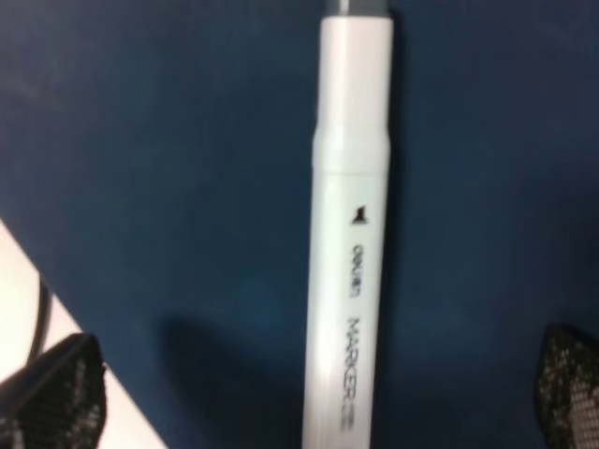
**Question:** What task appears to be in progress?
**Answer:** The gripper appears to be positioned around a marker, either to pick it up or having just released it.

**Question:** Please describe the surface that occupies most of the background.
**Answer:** It is a dark navy-blue surface, with a pale area visible beyond its edge at the lower left.

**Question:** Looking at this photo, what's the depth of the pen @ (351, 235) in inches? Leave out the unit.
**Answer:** 4.8

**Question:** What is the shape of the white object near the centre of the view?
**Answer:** It is long, slender and roughly cylindrical.

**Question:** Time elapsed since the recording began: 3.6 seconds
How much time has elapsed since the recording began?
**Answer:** 3.6 seconds

